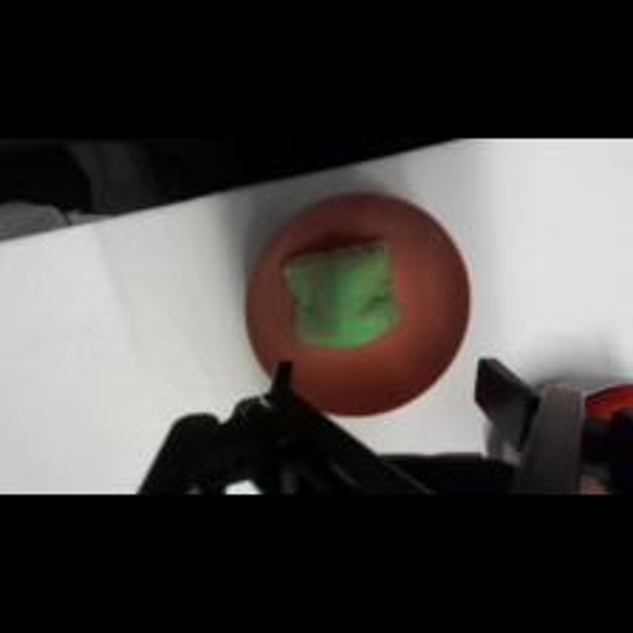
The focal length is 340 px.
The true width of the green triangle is 85 millimetres.
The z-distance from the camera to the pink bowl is 293 millimetres.
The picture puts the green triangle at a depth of 277 millimetres.
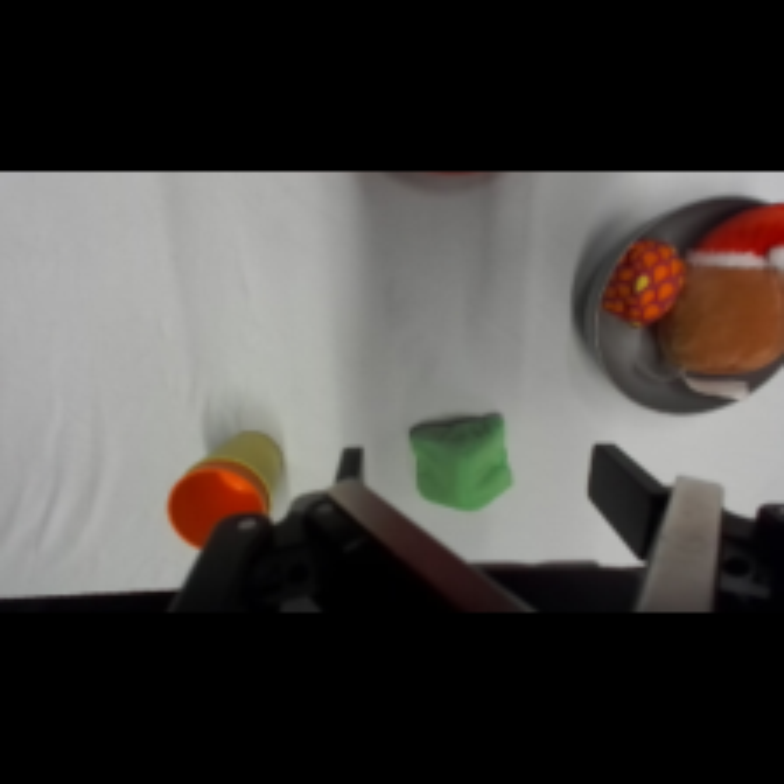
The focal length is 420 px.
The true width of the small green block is 91 millimetres.
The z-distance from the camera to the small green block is 400 millimetres.
